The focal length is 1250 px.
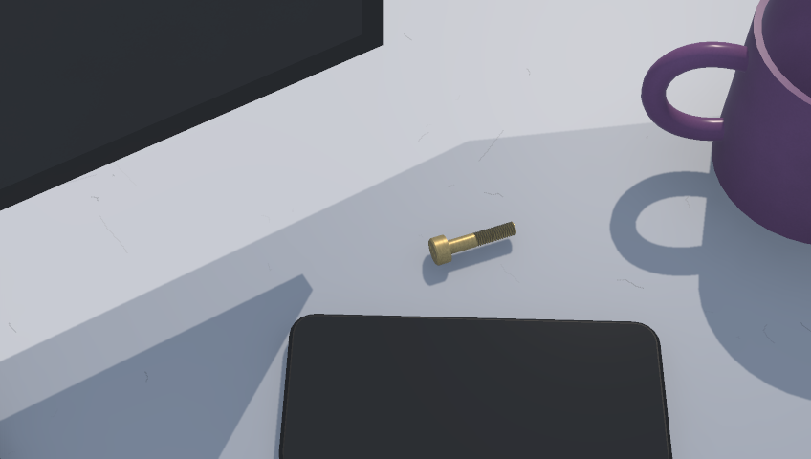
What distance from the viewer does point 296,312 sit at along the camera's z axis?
490 mm

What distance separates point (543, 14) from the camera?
584mm

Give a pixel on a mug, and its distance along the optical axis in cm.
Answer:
[753,115], 48.5 cm

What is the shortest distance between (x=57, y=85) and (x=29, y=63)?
0.049ft

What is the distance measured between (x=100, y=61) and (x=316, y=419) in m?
0.149

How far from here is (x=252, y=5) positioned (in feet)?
1.376

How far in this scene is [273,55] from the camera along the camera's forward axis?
0.444 meters

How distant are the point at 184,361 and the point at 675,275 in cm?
19.6

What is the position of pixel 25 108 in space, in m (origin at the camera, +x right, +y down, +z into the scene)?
(-0.121, -0.038, 0.399)

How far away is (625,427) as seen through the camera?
454 mm

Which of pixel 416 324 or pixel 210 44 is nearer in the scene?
pixel 210 44

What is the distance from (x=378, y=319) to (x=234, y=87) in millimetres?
104

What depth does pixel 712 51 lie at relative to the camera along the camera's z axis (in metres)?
0.480

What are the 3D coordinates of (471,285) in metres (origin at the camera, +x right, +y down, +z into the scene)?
(0.026, 0.022, 0.498)

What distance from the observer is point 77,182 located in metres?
0.525

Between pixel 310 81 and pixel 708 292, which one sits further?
pixel 310 81

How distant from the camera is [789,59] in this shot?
53.8cm
